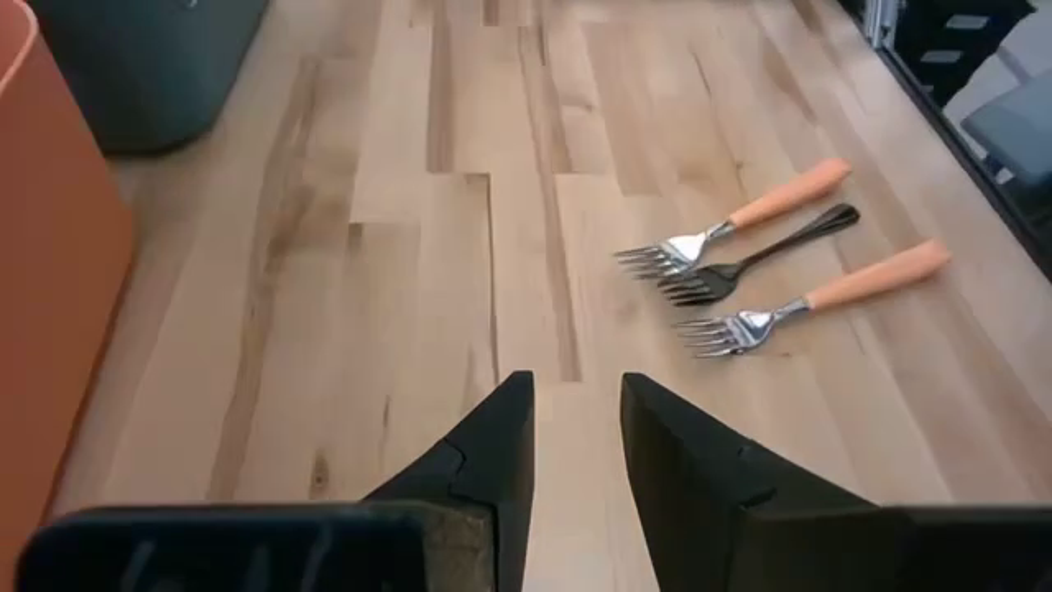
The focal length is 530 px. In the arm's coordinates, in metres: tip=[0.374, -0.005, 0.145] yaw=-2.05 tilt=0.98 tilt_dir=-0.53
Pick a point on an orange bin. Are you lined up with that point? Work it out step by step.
Orange bin: at (63, 212)
Where the gripper would land if it went straight down: (529, 550)
Error right in the picture ≈ -0.209 m
Error up in the picture ≈ 0.116 m
Picture right, in the arm's axes = (cos(yaw), sin(yaw)) = (cos(-2.05), sin(-2.05)) = (-0.461, -0.887)
Picture up, in the arm's axes = (-sin(yaw), cos(yaw)) = (0.887, -0.461)
Move = error right × picture right + error up × picture up = -0.209 × (-0.461, -0.887) + 0.116 × (0.887, -0.461) = (0.199, 0.132) m
Target = tip + move = (0.374, -0.005) + (0.199, 0.132) = (0.573, 0.127) m
Distance to move = √(0.199² + 0.132²) = 0.239 m
Lined up (within 0.02 m)? 0.239 ≥ 0.02, so no
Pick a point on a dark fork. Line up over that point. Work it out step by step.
Dark fork: at (699, 286)
Where the gripper would land if it went straight down: (529, 550)
Error right in the picture ≈ 0.100 m
Error up in the picture ≈ 0.146 m
Picture right, in the arm's axes = (cos(yaw), sin(yaw)) = (cos(-2.05), sin(-2.05)) = (-0.461, -0.887)
Picture up, in the arm's axes = (-sin(yaw), cos(yaw)) = (0.887, -0.461)
Move = error right × picture right + error up × picture up = 0.100 × (-0.461, -0.887) + 0.146 × (0.887, -0.461) = (0.083, -0.156) m
Target = tip + move = (0.374, -0.005) + (0.083, -0.156) = (0.457, -0.161) m
Distance to move = √(0.083² + (-0.156)²) = 0.177 m
Lined up to begin with (within 0.02 m)? 0.177 ≥ 0.02, so no
